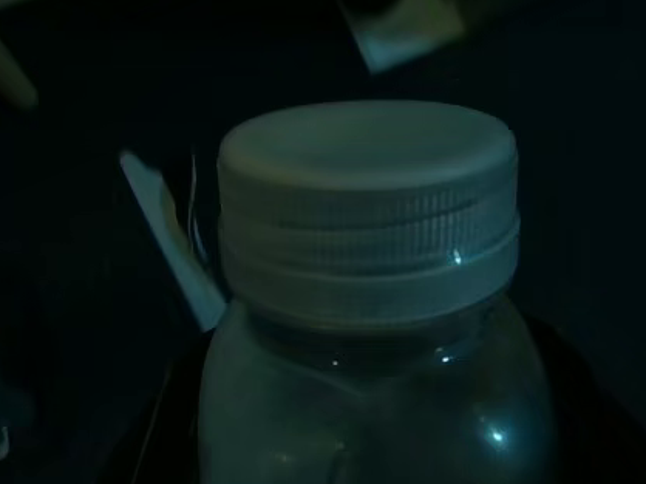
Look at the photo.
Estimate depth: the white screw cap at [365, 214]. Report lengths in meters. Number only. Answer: 0.062
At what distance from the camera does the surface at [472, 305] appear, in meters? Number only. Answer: 0.069
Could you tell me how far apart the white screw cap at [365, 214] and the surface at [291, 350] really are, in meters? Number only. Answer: 0.019
